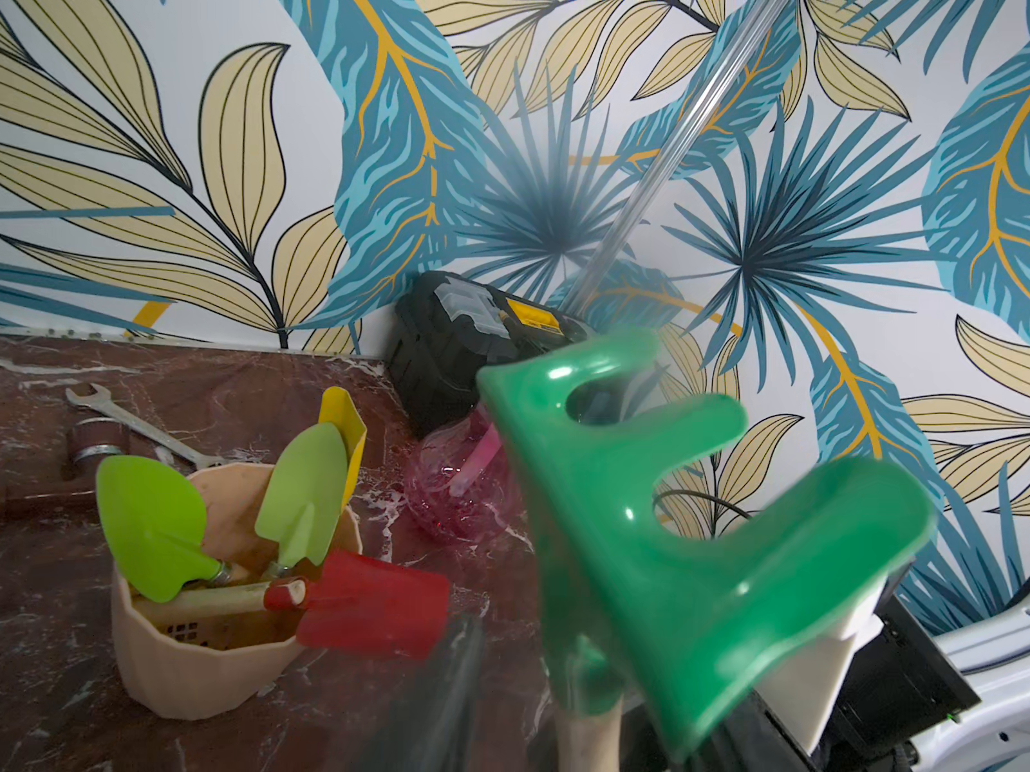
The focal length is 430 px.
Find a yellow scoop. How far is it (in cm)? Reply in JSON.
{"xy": [342, 421], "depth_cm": 33.1}
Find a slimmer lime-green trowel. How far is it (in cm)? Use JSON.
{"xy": [301, 494], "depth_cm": 33.7}
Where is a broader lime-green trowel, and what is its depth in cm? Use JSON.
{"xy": [152, 527], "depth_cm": 27.3}
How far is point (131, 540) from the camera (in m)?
0.253
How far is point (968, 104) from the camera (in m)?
0.593
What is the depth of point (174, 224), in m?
0.470
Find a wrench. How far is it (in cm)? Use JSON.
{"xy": [138, 427], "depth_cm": 41.8}
